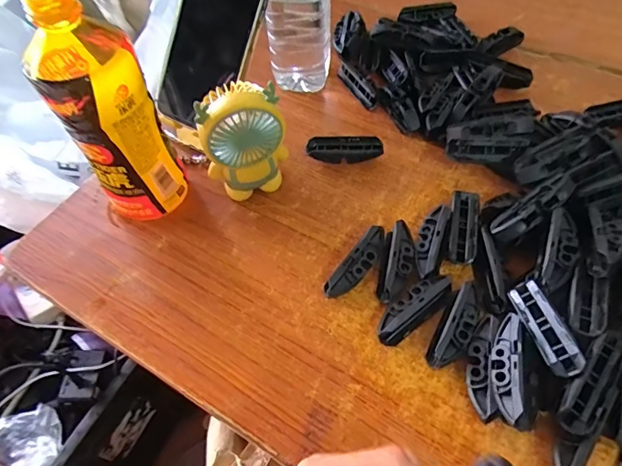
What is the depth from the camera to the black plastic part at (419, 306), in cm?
32.4
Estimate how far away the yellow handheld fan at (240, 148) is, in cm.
36.7
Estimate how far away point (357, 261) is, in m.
0.34
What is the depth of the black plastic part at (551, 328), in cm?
28.9
